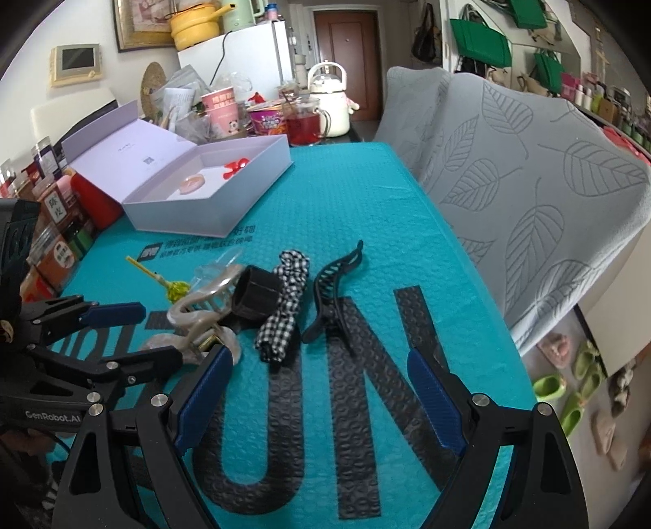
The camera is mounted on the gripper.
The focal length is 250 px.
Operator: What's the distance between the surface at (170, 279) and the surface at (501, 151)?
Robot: Around 0.510 meters.
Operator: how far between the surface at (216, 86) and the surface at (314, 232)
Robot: approx 0.774 meters
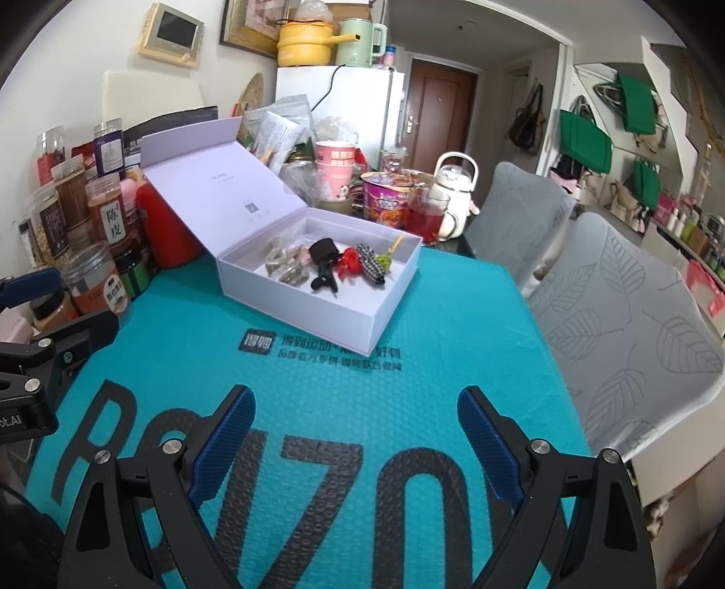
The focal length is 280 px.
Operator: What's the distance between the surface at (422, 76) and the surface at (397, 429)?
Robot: Around 4.117 meters.
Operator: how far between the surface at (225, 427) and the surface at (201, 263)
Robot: approx 0.421 meters
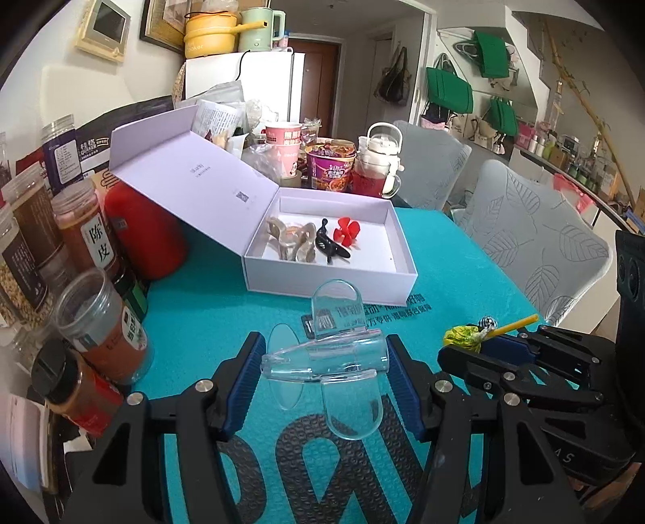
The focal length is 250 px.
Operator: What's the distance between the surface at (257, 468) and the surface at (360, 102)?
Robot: Around 3.523 meters.
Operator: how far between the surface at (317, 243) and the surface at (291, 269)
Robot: approx 0.124 meters
